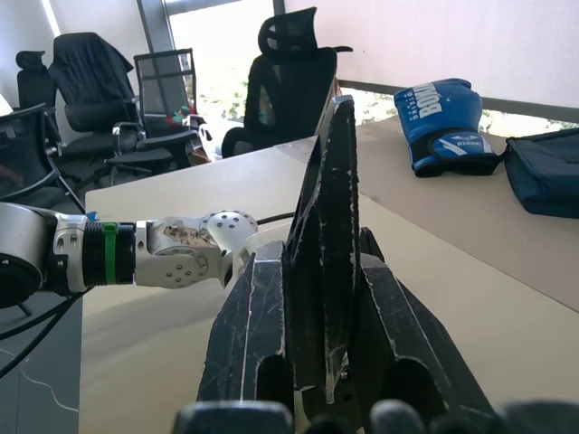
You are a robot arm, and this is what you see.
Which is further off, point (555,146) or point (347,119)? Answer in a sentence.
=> It would be point (555,146).
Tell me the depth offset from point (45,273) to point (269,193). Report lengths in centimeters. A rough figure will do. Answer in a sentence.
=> The gap is 32 centimetres.
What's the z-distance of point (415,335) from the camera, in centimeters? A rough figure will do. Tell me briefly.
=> Looks like 6 centimetres.
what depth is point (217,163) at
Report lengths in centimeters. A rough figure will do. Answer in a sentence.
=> Point (217,163) sits about 76 centimetres away.
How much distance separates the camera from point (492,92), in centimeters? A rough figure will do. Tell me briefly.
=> 89 centimetres or so.
